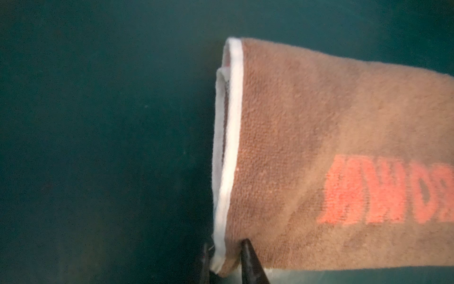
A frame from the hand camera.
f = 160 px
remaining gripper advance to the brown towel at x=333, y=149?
18 millimeters
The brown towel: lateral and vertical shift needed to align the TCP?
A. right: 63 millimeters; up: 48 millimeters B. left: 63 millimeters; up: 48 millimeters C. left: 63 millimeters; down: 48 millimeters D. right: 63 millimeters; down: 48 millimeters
A
